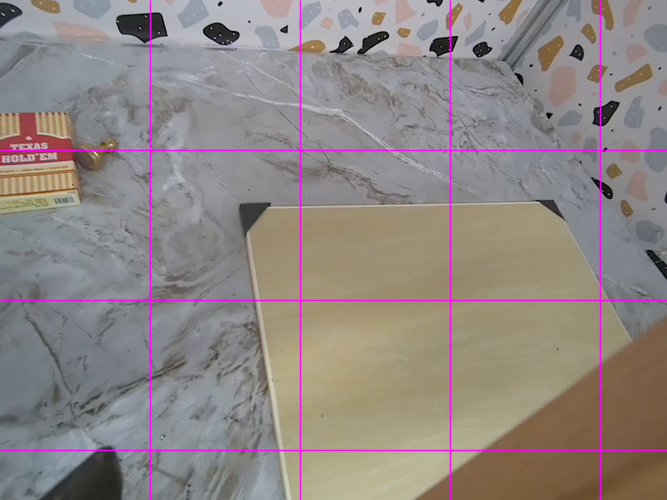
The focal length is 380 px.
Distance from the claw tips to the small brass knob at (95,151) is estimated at 361 millimetres.
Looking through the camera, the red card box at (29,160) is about 333 millimetres away.
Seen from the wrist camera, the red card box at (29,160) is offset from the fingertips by 251 millimetres left.
